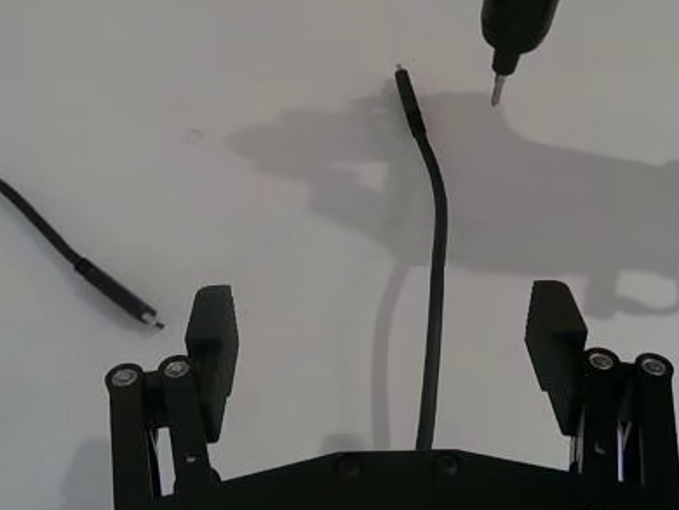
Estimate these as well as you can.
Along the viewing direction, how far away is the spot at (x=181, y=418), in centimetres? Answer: About 13.6 centimetres.
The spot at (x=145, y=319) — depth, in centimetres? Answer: About 24.0 centimetres.
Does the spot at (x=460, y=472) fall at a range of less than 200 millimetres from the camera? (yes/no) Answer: Yes.
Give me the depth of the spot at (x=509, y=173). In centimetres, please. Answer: About 31.6 centimetres.
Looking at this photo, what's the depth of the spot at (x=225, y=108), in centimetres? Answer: About 31.6 centimetres.
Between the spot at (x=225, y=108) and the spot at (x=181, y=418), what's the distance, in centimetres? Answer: About 20.6 centimetres.
